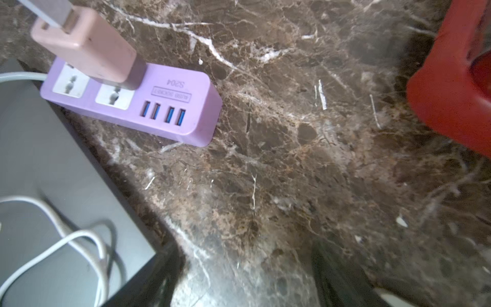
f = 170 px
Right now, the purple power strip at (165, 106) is 10.9cm from the gripper tips.
